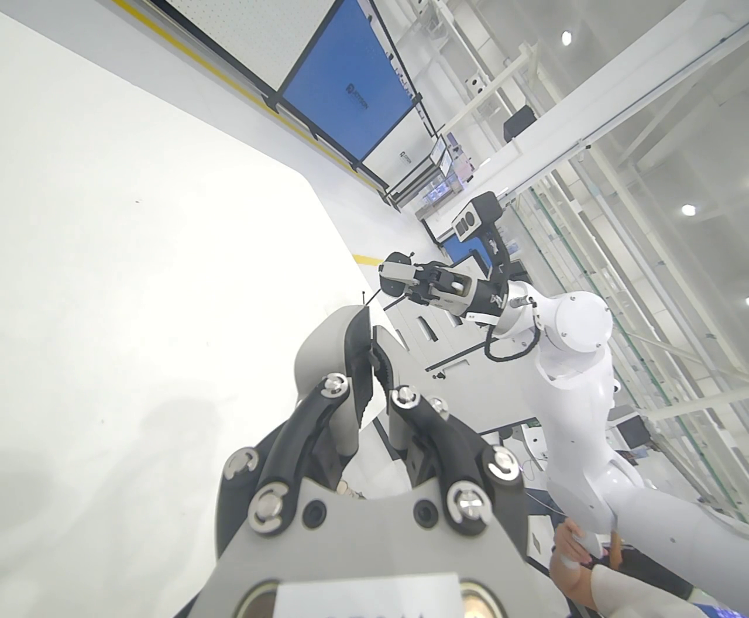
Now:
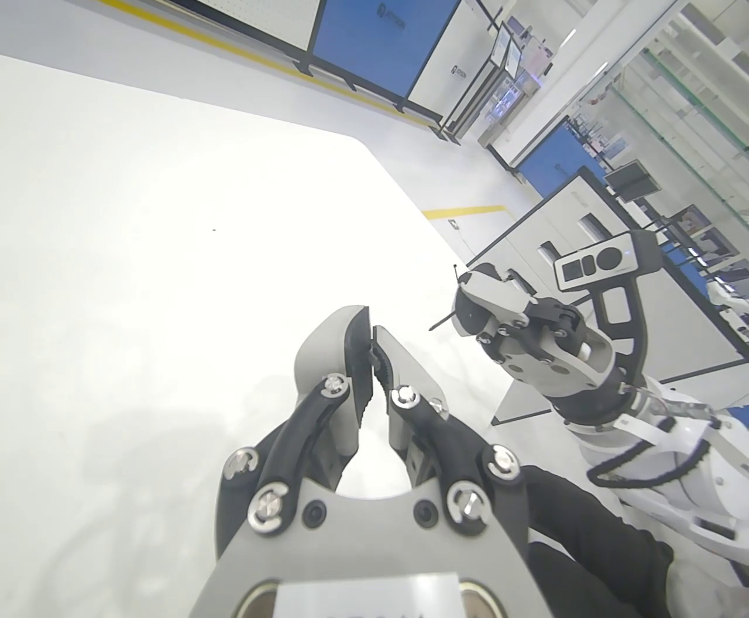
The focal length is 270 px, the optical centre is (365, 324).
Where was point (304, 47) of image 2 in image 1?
[276, 88]
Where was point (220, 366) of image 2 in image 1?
[115, 312]
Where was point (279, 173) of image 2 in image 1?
[221, 176]
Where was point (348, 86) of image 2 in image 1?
[311, 134]
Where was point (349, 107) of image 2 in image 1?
[307, 151]
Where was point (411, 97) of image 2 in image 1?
[365, 162]
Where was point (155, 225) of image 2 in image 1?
[87, 178]
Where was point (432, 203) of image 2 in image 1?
[367, 252]
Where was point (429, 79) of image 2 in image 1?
[382, 154]
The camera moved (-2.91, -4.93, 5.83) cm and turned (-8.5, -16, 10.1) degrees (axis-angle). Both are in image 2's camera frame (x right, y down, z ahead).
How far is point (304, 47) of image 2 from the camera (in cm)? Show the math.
Match in image 1: (276, 88)
Lens distortion: too large to triangulate
Estimated depth ≈ 180.2 cm
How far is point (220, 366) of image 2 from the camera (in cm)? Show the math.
Match in image 1: (115, 312)
Lens distortion: small
With the camera's turn undone = (115, 312) rotated by (8.5, 16, -10.1) degrees = (226, 308)
Disparity in y = 308 − 366 = -58 px
Pixels from centre = 308 − 324 = -16 px
Depth = (focal length × move down − pixels from centre × move ahead) ÷ disparity = (270 × (-4.93) − (-16) × 5.83) ÷ (-58) = (-1331.1 − (-93.28)) ÷ (-58) = -1237.82 ÷ (-58) = 21.3 cm
